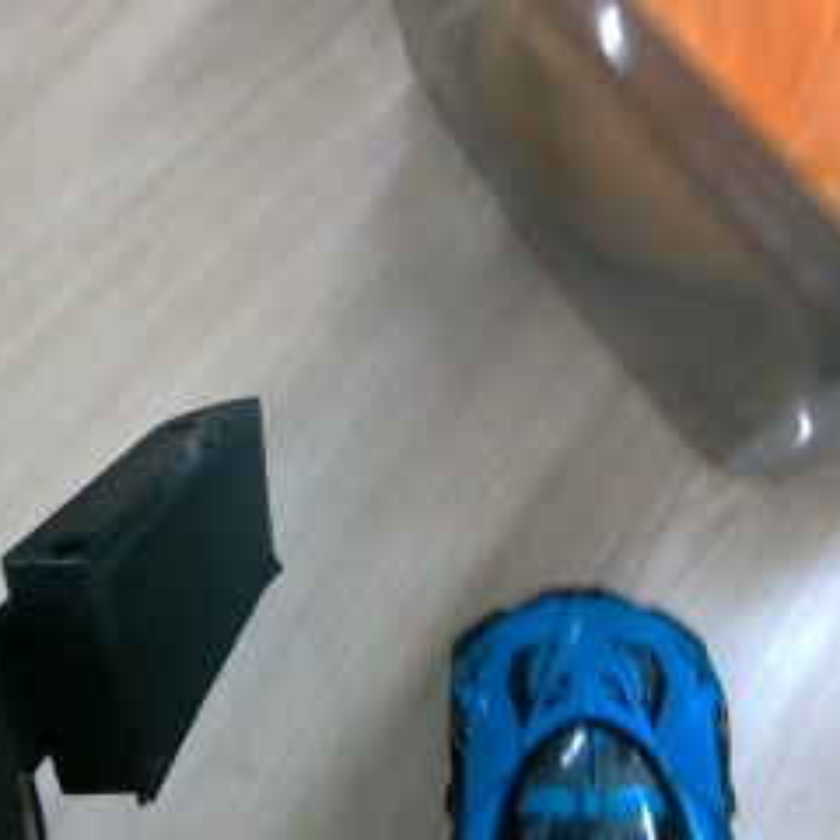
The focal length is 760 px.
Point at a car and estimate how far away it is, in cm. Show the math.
Location: (586, 691)
Opposite edges: (453, 714), (726, 714)
Size in the image = 726 - 453 = 273 px
Physical size ~ 6.6 cm
Distance from the camera = focal length * physical size / size in the image = 760 * 6.6 / 273 = 18.4 cm
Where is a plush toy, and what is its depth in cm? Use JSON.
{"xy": [834, 71], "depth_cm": 16.3}
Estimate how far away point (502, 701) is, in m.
0.181
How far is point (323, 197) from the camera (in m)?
0.251
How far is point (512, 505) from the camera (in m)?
0.219
